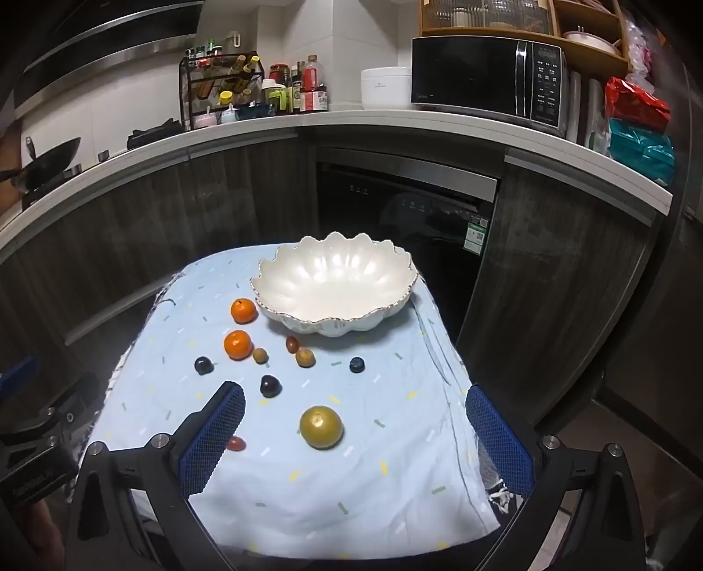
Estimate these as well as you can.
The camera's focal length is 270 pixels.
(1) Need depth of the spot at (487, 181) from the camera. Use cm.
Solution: 44.5
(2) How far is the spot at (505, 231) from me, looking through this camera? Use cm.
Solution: 47.0
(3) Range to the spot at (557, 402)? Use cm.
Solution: 49.5
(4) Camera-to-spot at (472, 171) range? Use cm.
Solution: 46.1
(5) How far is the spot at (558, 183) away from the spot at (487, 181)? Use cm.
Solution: 14.7
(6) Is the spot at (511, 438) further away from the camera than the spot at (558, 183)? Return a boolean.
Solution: false
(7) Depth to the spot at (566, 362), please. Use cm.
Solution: 45.5
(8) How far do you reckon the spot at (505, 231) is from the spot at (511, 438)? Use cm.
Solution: 51.2
